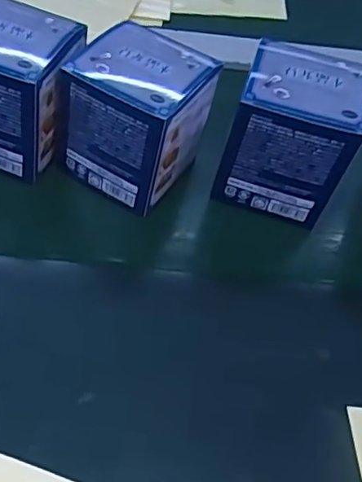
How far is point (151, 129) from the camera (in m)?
0.356
